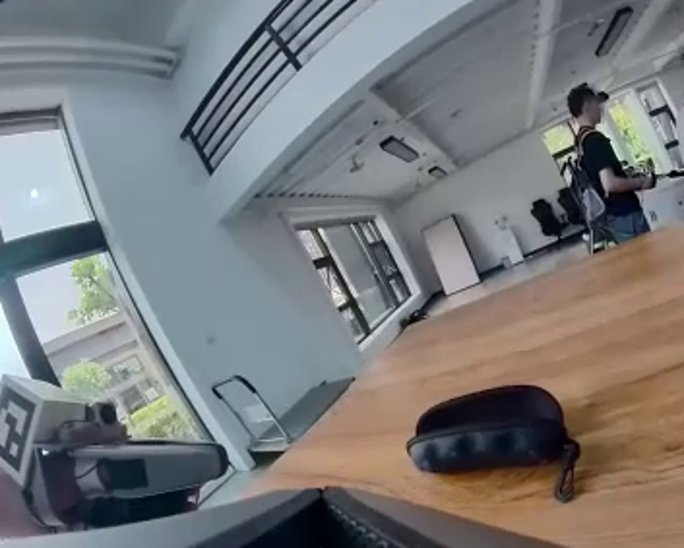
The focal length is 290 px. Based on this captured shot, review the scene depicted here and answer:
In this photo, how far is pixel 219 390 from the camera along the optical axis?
2150 mm

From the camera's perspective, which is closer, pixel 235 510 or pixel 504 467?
pixel 235 510

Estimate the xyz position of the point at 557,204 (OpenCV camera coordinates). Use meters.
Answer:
(3.603, -1.327, 4.509)

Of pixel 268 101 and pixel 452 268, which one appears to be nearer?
pixel 268 101

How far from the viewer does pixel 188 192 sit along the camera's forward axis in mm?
2767

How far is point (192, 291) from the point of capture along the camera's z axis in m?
2.437

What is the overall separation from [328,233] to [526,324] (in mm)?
4094

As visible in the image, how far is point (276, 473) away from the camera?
43.0cm

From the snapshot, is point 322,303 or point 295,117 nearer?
point 295,117

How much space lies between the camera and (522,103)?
11.654 ft

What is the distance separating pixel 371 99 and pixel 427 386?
2.600m

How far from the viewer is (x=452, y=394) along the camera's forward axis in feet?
1.397

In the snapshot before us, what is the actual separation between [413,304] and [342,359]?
7.410 feet

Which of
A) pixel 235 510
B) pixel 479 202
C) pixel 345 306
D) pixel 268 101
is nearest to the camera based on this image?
pixel 235 510

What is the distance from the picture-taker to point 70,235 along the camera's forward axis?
209.3cm

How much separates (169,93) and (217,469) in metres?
4.179

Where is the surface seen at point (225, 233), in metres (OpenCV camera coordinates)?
(-1.170, -0.445, 2.915)

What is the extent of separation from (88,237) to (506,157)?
585.9 cm

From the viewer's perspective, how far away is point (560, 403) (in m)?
0.273

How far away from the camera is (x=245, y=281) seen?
2.865m

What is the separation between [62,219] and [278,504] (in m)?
3.309

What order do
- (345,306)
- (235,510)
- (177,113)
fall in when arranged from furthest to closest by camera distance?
(345,306), (177,113), (235,510)

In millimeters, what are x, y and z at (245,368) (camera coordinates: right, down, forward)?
(-889, 845, 2483)
